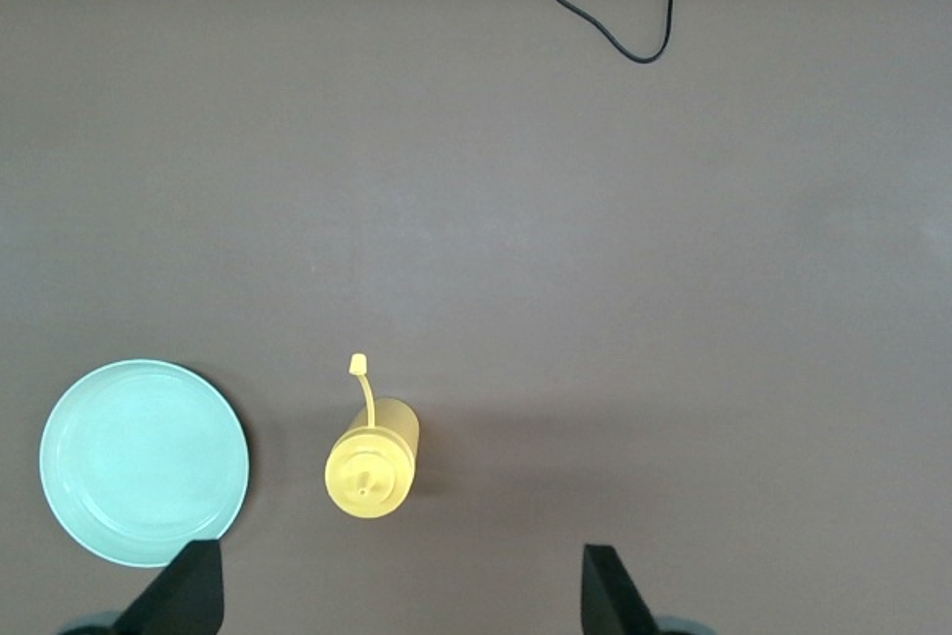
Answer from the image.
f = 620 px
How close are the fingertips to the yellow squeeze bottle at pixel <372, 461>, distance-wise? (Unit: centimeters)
about 26.7 cm
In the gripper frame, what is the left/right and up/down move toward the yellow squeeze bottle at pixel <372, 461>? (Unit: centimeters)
3.9 cm to the left and 5.7 cm down
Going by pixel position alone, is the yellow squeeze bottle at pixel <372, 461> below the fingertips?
no
